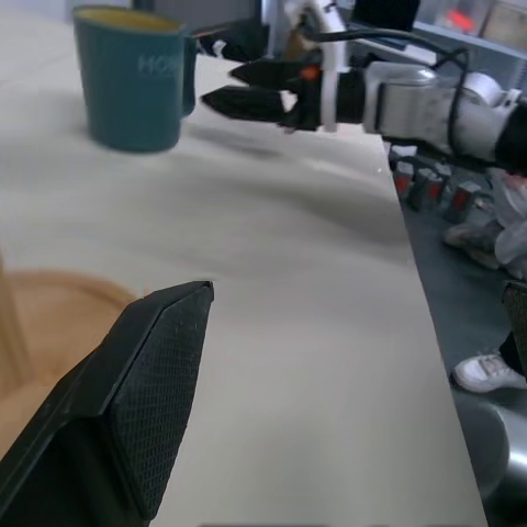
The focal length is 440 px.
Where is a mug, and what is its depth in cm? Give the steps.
Location: (137, 55)
Edges: (81, 78), (193, 78)
Apparent size = 193 − 81 = 112 px
Actual size ≈ 8.7 cm
Distance from the camera = focal length × actual size ÷ apparent size = 440 × 8.7 ÷ 112 = 34.2 cm
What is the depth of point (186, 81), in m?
0.366
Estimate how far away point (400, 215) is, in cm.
37.6
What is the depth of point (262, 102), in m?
0.394
